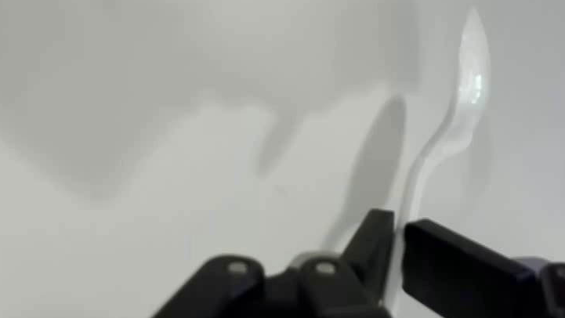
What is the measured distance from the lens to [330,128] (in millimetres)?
252

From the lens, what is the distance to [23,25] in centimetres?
22.5

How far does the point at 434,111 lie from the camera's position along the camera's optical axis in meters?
0.262

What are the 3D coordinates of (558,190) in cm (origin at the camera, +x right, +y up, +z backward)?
(13.3, -1.5, -27.6)

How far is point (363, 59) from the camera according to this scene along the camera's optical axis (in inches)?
9.99

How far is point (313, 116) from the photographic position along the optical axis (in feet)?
0.821

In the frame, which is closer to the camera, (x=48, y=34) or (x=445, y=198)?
(x=48, y=34)

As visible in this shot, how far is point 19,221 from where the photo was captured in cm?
22.7

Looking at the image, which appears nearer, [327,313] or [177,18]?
[327,313]

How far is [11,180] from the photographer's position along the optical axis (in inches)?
8.89

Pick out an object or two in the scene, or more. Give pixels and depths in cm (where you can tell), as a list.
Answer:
- white spoon (471,80)
- white table (136,272): 23.8 cm

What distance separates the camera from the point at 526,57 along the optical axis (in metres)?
0.270

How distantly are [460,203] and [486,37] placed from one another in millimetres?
77

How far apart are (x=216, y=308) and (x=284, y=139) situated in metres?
0.146

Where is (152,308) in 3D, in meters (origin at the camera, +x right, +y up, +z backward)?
(-0.054, -0.063, -0.239)

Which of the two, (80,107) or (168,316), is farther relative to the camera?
(80,107)

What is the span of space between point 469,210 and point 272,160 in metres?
0.096

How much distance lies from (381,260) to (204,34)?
0.439 feet
